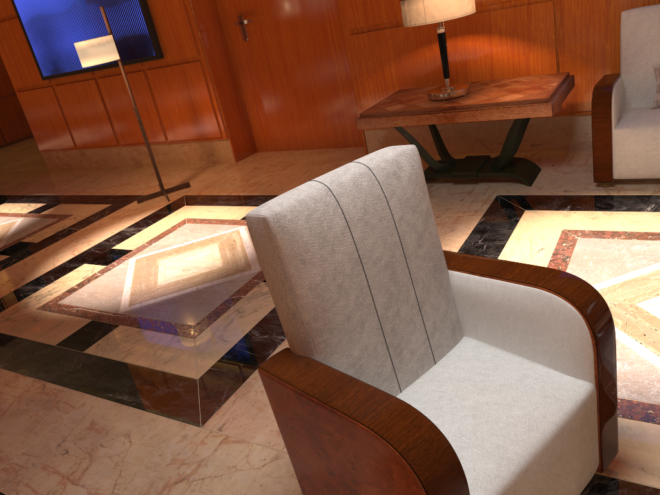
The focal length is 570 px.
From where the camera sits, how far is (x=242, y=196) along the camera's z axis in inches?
187

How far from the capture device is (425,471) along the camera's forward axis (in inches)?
42.0

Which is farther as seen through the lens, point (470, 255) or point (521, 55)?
point (521, 55)

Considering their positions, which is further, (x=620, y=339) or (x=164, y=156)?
(x=164, y=156)

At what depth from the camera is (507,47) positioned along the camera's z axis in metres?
4.02

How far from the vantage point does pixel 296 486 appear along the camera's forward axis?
180 centimetres

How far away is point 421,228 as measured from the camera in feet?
5.20

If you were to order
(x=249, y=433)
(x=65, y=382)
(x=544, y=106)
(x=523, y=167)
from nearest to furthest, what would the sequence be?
(x=249, y=433) → (x=65, y=382) → (x=544, y=106) → (x=523, y=167)

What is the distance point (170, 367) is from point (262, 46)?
147 inches

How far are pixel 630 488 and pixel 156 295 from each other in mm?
2548

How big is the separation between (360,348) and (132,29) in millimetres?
5149

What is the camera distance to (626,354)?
6.73 feet

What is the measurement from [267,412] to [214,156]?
4.17 metres

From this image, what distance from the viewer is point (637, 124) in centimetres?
319

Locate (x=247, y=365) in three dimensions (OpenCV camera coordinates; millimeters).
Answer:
(-359, 611, 2473)

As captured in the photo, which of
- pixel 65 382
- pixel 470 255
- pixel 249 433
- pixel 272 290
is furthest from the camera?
pixel 65 382

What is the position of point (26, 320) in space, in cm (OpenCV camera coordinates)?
(-179, 56, 337)

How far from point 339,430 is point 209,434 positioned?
1.06 meters

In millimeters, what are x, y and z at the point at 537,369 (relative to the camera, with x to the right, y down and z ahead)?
(556, 388, 1528)

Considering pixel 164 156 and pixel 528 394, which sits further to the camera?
pixel 164 156

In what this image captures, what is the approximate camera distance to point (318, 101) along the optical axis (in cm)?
542

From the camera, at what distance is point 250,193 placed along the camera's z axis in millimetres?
4779

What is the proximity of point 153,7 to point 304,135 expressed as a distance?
1868 millimetres
